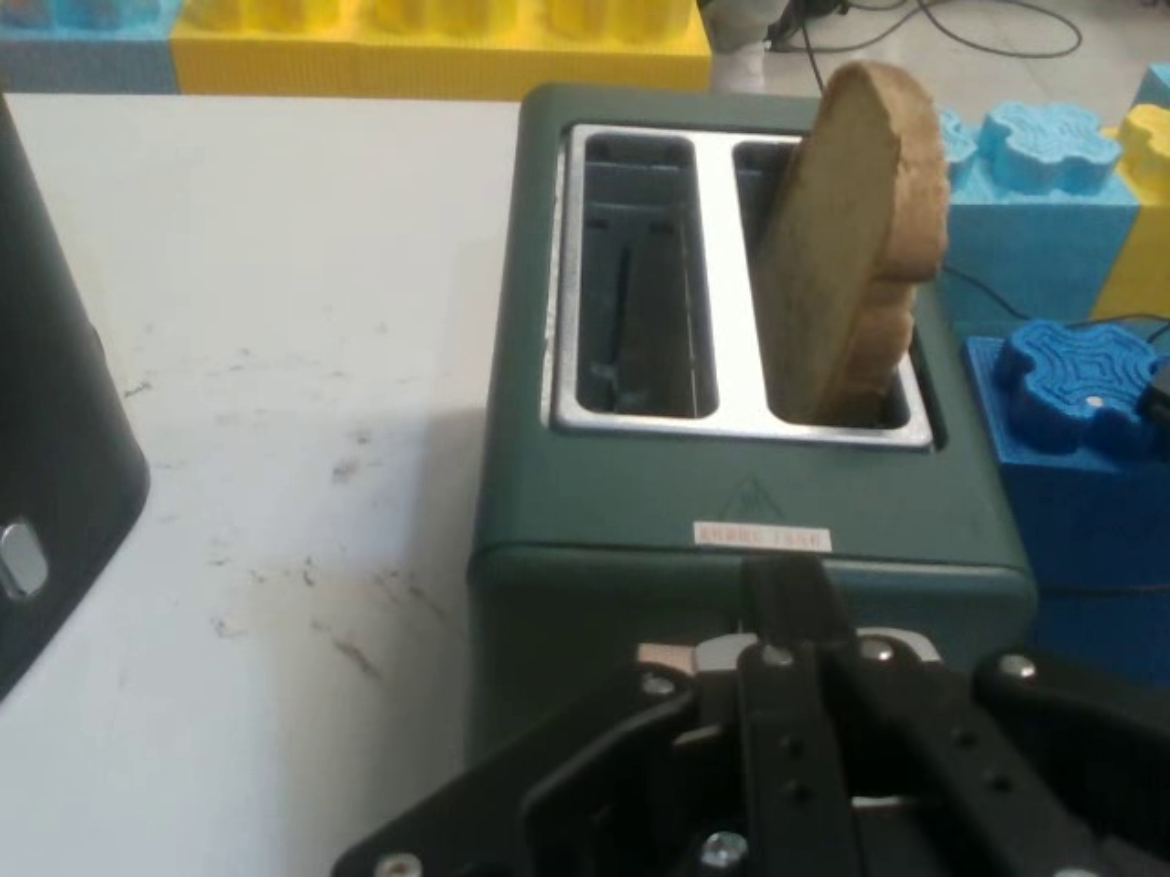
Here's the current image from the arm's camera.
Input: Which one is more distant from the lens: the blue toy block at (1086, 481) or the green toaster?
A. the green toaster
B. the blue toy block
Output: B.
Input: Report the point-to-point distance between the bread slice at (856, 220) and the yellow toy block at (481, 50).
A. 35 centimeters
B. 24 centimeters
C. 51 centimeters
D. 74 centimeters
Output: D.
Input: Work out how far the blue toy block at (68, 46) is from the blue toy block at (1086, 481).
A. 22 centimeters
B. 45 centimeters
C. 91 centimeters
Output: C.
